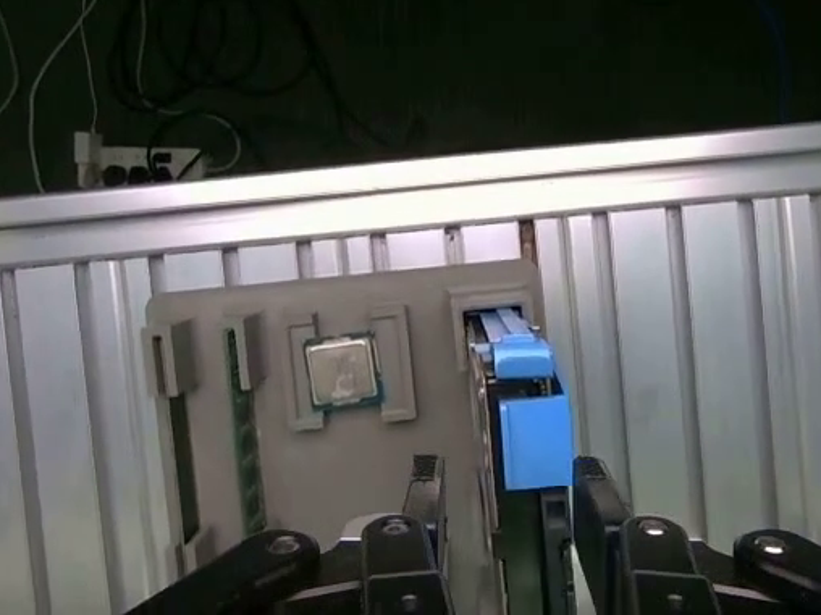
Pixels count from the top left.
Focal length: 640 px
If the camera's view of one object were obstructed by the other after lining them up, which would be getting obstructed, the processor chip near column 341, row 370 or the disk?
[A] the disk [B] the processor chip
[B]
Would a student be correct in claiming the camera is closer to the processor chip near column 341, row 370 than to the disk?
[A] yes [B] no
[B]
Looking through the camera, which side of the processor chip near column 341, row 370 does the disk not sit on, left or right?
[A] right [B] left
[B]
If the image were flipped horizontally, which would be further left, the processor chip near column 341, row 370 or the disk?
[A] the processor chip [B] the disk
[B]
